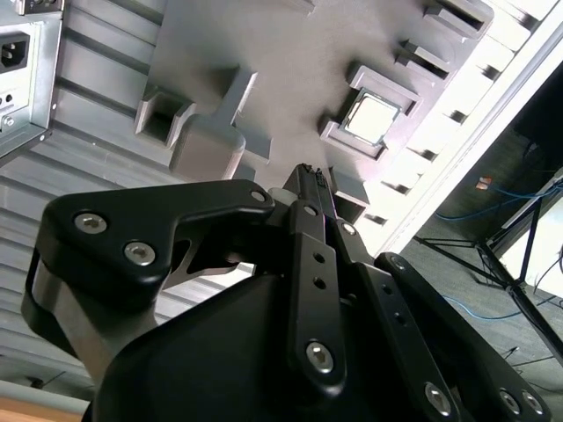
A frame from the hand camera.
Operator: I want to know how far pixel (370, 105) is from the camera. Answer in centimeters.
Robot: Around 27.1 centimeters
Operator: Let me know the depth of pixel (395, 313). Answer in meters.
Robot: Around 0.084 meters
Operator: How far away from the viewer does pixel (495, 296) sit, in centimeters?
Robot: Around 160.8 centimeters
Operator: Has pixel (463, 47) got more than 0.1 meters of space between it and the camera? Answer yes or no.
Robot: Yes
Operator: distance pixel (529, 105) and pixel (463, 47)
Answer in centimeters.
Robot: Around 112.9 centimeters
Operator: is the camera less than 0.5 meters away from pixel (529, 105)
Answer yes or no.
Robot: No
